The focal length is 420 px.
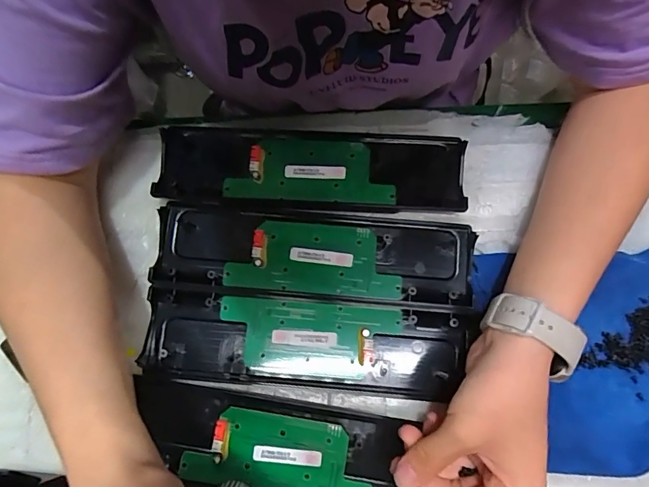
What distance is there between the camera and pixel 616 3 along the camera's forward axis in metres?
0.256

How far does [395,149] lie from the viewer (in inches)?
13.63

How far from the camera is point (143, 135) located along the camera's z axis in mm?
364

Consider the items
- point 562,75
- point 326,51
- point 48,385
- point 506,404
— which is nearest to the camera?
point 48,385

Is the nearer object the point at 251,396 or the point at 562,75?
the point at 251,396

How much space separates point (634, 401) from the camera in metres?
0.317

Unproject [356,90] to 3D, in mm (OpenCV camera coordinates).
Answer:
(25, -119, 331)

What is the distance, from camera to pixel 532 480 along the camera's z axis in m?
0.238

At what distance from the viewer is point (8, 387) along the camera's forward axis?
325 mm

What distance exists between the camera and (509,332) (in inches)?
10.05

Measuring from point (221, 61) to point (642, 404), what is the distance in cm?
39.2

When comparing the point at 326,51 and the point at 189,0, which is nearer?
the point at 189,0

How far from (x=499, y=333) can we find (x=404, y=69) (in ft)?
0.633

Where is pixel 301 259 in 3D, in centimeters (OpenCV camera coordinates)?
(-1.9, 1.3, 33.4)

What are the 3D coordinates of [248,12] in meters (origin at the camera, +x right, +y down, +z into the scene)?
(-0.045, -0.135, 0.248)

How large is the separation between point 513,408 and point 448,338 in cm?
9.0

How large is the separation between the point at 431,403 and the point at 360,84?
0.249 m

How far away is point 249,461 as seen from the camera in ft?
1.005

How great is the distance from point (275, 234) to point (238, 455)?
0.165m

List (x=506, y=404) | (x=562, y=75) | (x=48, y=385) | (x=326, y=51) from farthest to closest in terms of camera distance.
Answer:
(x=562, y=75), (x=326, y=51), (x=506, y=404), (x=48, y=385)

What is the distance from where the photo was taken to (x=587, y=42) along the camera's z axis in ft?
0.922

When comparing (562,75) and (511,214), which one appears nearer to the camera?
(511,214)

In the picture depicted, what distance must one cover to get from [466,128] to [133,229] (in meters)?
0.294
